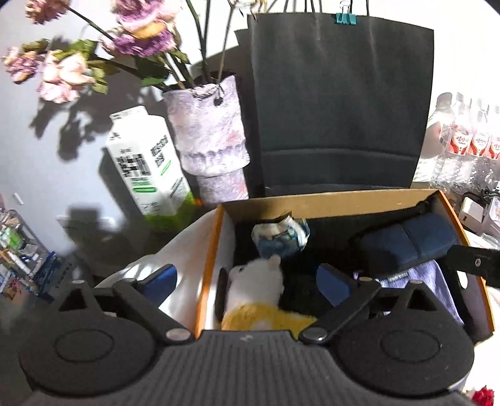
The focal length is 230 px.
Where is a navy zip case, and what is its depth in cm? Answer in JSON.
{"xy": [406, 244], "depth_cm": 23.6}
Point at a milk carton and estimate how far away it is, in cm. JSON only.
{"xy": [150, 178], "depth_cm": 33.1}
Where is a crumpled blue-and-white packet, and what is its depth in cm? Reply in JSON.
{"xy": [280, 234], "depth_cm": 28.6}
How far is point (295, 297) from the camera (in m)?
0.25
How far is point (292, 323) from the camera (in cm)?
20.1
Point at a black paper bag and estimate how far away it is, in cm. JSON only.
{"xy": [337, 106], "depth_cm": 28.0}
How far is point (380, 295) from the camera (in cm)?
8.1
